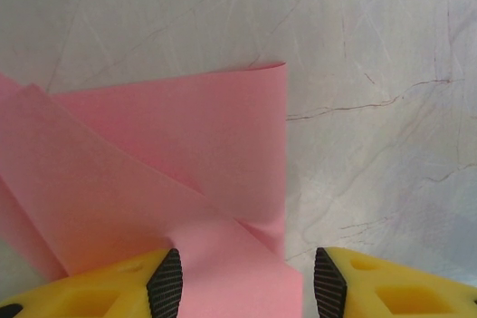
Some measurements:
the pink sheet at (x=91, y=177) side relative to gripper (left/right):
Left.
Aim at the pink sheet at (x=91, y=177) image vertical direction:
Up.
